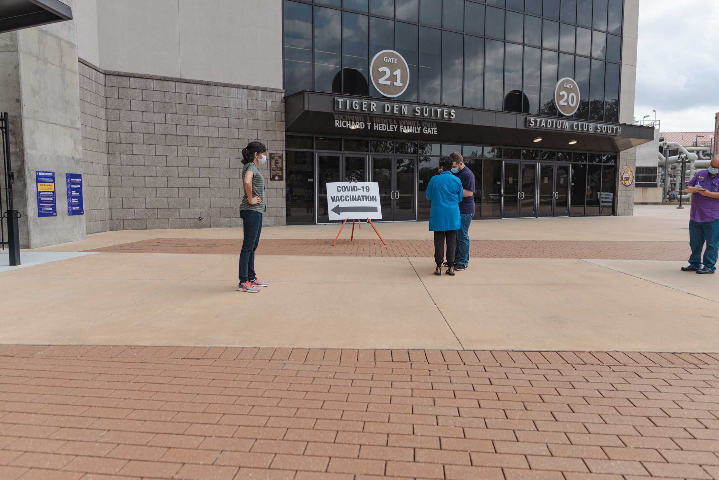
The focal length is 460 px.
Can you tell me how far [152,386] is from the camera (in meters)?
3.33

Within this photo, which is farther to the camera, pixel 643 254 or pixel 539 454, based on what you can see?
pixel 643 254

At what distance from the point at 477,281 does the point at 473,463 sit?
4755mm

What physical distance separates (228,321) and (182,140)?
11.7 m

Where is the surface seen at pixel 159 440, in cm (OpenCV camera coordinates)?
(-114, 115, 261)

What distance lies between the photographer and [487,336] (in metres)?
4.46

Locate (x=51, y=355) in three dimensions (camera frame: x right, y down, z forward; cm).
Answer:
(-266, 100, 394)

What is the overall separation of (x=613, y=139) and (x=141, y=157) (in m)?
20.5

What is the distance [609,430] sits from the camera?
272 centimetres

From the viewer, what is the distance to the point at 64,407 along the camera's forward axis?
301 centimetres

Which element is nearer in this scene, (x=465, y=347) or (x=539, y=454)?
(x=539, y=454)

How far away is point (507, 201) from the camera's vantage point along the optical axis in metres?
21.2

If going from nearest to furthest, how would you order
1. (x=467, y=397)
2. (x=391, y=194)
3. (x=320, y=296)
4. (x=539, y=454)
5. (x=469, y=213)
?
(x=539, y=454) < (x=467, y=397) < (x=320, y=296) < (x=469, y=213) < (x=391, y=194)

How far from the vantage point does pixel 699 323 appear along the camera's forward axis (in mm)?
4836

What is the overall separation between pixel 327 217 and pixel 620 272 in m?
11.1

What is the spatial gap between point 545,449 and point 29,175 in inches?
448

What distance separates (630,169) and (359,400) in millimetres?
25798

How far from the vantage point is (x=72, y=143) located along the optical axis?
37.5ft

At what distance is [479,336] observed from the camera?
445cm

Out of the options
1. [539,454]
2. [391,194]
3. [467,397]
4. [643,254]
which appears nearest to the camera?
[539,454]

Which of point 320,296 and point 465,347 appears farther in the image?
point 320,296

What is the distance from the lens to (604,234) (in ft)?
46.9

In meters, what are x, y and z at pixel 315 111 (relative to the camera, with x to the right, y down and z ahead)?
(-1.45, -4.23, 15.08)
